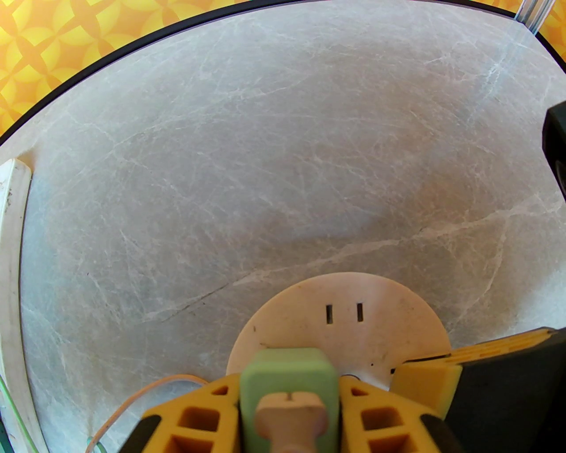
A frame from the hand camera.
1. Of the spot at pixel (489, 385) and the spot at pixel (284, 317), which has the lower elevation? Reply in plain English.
The one that's lower is the spot at pixel (284, 317).
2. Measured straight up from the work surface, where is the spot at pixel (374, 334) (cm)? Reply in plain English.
Measured up from the work surface, the spot at pixel (374, 334) is at 3 centimetres.
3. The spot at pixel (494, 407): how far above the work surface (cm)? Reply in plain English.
Relative to the work surface, the height of the spot at pixel (494, 407) is 8 centimetres.
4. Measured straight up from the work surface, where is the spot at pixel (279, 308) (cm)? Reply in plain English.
The spot at pixel (279, 308) is 3 centimetres above the work surface.
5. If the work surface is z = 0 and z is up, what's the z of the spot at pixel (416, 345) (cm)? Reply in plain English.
The spot at pixel (416, 345) is 3 centimetres above the work surface.
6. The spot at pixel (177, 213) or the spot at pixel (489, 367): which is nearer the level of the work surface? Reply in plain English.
The one that's lower is the spot at pixel (177, 213).
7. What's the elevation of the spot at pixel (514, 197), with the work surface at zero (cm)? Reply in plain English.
Measured up from the work surface, the spot at pixel (514, 197) is at 0 centimetres.
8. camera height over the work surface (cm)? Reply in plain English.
The camera is 15 centimetres above the work surface.
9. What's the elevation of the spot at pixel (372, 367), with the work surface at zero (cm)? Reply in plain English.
Measured up from the work surface, the spot at pixel (372, 367) is at 3 centimetres.
